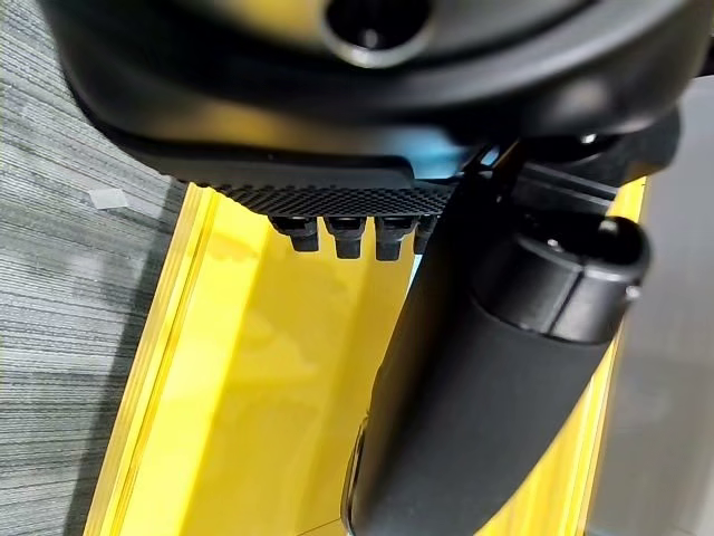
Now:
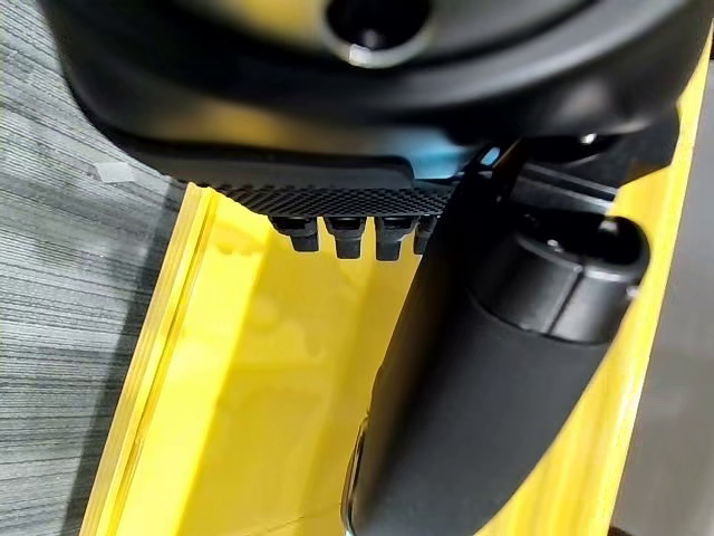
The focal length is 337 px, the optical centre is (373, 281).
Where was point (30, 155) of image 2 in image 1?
[25, 185]
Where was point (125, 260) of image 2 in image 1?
[119, 284]
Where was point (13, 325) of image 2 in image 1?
[9, 352]
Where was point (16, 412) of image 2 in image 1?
[11, 438]
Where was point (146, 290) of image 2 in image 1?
[139, 312]
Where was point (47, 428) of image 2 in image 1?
[42, 452]
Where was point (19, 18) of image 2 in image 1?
[13, 54]
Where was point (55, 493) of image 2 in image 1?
[51, 517]
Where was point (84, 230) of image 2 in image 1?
[78, 256]
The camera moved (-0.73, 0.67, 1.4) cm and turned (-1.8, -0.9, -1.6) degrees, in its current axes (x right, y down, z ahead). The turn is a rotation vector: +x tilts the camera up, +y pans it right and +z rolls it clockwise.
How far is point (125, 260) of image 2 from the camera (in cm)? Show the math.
Same point in image 1: (119, 284)
Lens distortion: small
Without the rotation = (119, 284) rotated by (1.8, 0.9, 1.6) degrees = (127, 266)
Parallax in y = 266 - 260 = 6 px, too small to triangulate
Depth by eye ≈ 44.7 cm
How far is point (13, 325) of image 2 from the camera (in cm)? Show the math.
Same point in image 1: (9, 352)
Lens distortion: small
Without the rotation = (9, 352) rotated by (1.8, 0.9, 1.6) degrees = (21, 330)
Parallax in x = 21 - 13 = 8 px, too small to triangulate
Depth by eye ≈ 37.9 cm
